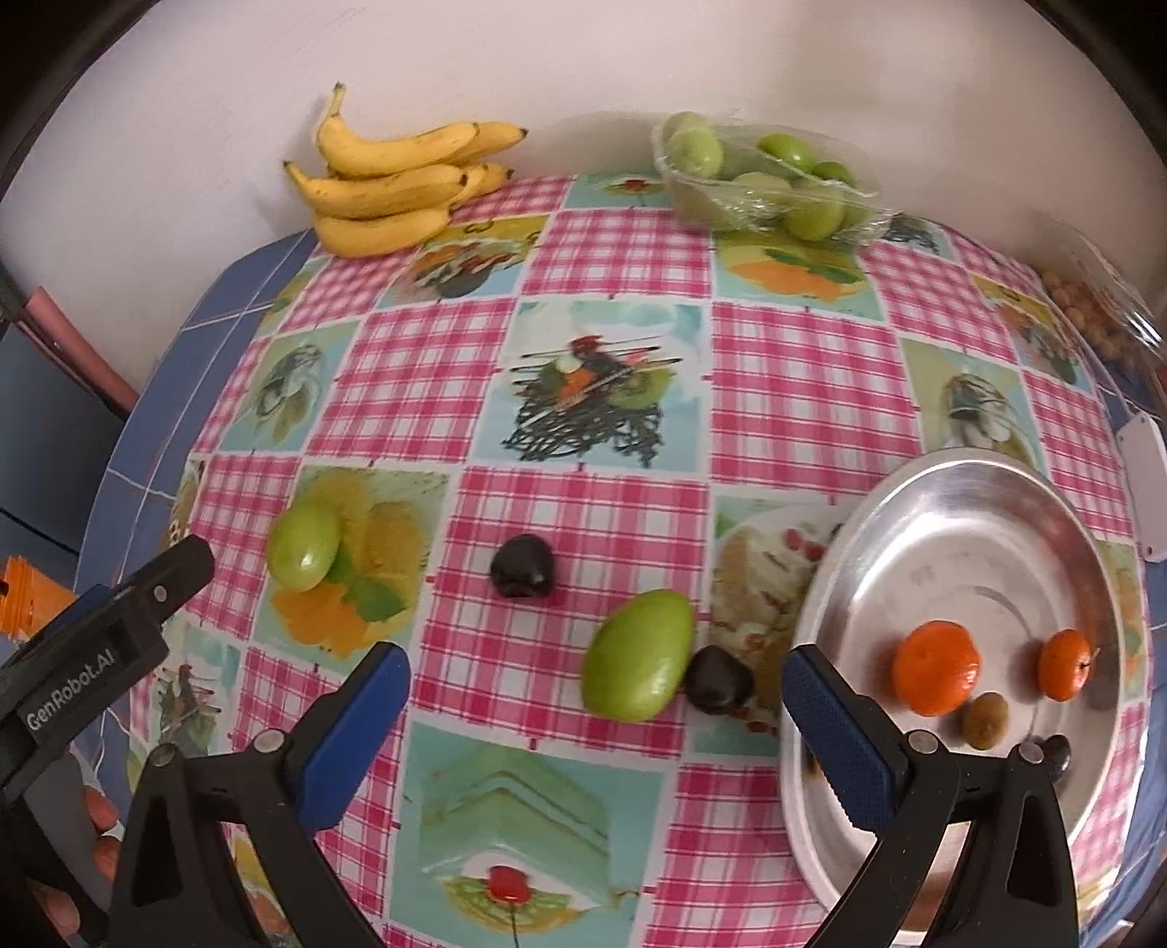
Euclidean distance the metal plate at (x=966, y=538) to the big green fruit at (x=638, y=656) (millimeters) = 179
the big green fruit at (x=638, y=656) grip opening (millimeters) = 34
the small dark plum-like fruit at (x=524, y=561) width (real) (millimeters) = 27
the small dark plum-like fruit at (x=524, y=561) depth (from camera) (millimeters) = 178
depth of the metal plate (millimeters) = 168
